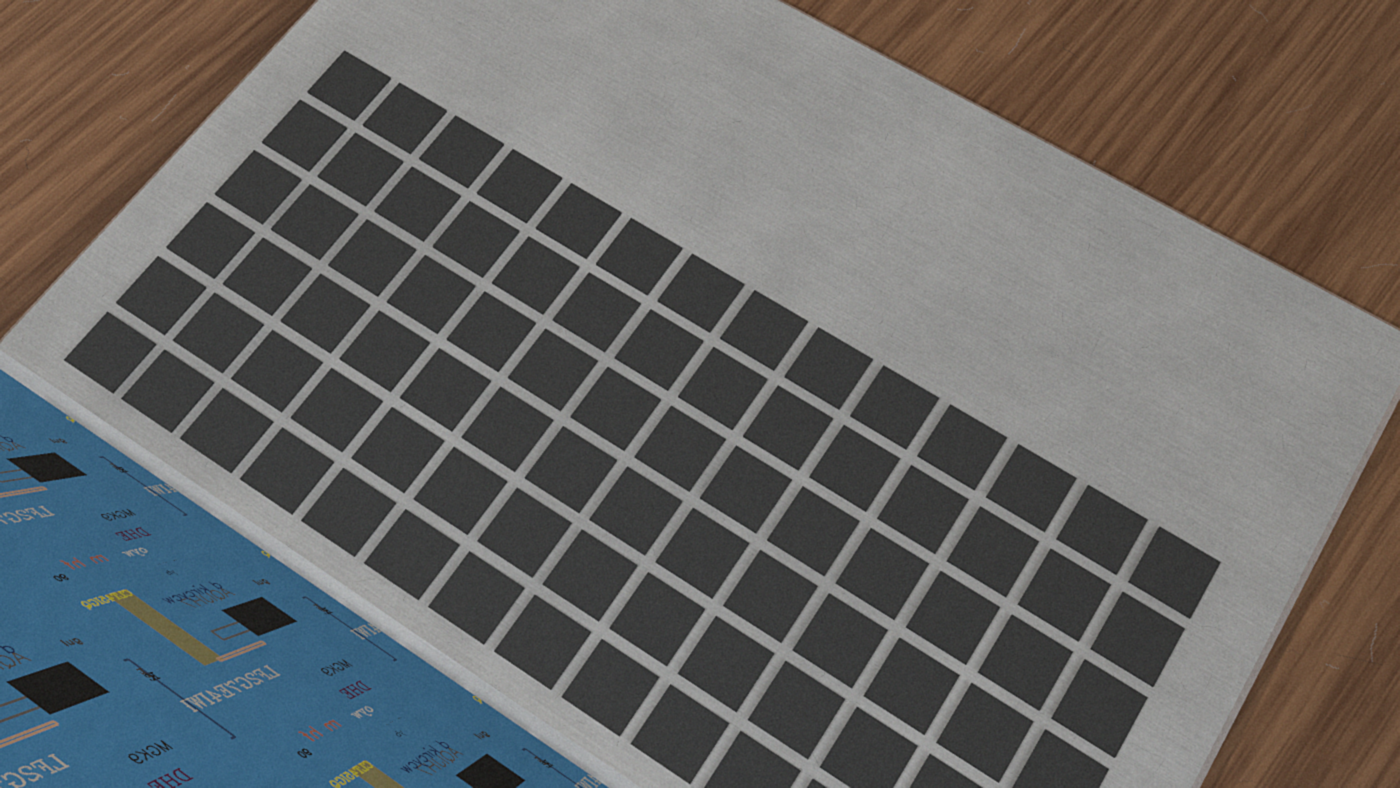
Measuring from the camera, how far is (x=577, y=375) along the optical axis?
1.189ft

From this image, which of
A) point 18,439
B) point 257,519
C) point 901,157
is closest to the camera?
point 18,439

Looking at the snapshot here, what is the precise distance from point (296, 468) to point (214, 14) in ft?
0.492

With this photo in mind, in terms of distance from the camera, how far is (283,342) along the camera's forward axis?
1.201ft

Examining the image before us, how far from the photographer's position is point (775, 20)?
0.405 meters

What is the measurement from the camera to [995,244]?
1.239ft

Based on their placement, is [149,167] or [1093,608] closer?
[1093,608]

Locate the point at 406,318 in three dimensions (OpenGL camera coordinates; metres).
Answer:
(-0.074, 0.019, -0.370)

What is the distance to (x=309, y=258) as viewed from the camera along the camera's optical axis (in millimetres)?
376

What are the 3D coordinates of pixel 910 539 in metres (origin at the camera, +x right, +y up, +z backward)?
(0.050, -0.034, -0.347)

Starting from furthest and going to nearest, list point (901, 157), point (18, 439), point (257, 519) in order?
point (901, 157)
point (257, 519)
point (18, 439)

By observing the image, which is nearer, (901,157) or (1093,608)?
(1093,608)

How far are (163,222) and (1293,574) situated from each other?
0.294 m

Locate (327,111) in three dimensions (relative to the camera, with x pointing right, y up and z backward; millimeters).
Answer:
(-100, 76, -394)

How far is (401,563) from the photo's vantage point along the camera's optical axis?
344mm

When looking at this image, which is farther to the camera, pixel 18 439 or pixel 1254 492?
pixel 1254 492

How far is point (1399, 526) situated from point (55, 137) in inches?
14.49

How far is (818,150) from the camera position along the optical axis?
389 mm

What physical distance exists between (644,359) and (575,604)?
0.210 ft

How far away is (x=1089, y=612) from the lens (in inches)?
13.35

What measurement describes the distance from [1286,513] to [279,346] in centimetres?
24.9

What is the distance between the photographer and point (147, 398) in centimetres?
36.0

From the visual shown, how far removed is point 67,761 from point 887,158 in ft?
0.811
